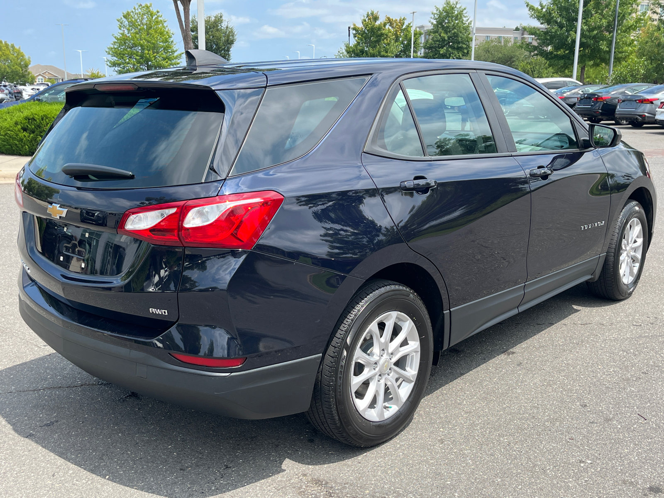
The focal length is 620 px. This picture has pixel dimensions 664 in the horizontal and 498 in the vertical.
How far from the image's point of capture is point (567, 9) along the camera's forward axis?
43.3 meters

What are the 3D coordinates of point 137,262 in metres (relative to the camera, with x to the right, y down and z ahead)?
(-0.76, 0.05, 2.40)

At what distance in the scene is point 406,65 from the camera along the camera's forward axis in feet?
10.6

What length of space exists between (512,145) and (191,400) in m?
2.35

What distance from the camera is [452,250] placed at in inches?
124

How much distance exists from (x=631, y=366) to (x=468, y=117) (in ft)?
6.04

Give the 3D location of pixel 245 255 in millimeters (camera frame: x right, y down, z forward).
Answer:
(-323, 24, 2301)

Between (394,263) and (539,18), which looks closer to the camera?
(394,263)

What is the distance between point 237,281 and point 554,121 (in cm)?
278

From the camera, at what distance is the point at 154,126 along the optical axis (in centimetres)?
255

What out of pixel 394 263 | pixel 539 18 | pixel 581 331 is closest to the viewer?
pixel 394 263

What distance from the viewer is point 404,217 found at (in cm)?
283

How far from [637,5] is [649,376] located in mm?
48898

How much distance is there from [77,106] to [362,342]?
71.5 inches

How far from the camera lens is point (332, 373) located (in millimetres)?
2607

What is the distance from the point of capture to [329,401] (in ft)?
8.64

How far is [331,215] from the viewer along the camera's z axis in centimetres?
255

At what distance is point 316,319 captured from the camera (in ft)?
8.21

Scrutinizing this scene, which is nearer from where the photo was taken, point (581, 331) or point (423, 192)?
point (423, 192)

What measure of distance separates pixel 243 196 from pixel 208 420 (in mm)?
1406

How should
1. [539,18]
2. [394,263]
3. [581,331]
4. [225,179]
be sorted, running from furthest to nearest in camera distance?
[539,18], [581,331], [394,263], [225,179]

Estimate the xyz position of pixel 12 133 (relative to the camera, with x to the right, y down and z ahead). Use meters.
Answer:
(-7.01, -2.54, 13.52)

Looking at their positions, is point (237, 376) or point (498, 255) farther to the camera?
point (498, 255)
